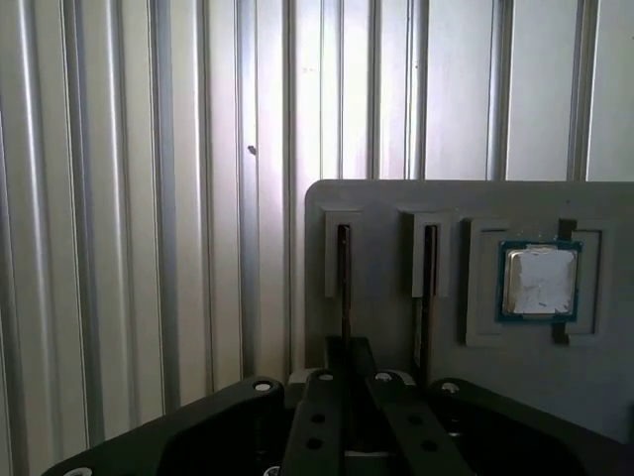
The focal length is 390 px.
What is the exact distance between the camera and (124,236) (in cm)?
18.7

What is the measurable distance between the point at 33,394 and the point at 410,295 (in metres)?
0.193

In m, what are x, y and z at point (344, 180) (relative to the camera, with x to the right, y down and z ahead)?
(0.012, -0.028, 0.176)

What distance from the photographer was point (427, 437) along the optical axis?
84mm

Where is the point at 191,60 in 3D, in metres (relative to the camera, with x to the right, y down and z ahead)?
(-0.058, -0.083, 0.179)

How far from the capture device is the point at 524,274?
0.555ft

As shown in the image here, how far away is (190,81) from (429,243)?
13.0 centimetres

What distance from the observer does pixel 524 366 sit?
18.5 cm

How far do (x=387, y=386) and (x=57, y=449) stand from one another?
0.609 ft

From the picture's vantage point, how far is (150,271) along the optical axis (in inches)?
7.42

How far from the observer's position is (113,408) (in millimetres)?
195

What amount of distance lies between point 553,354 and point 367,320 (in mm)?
91

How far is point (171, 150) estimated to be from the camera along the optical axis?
0.183 metres

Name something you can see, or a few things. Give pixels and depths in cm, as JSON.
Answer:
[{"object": "slatted metal table", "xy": [120, 198], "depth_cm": 18.5}]

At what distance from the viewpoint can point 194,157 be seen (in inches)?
7.21
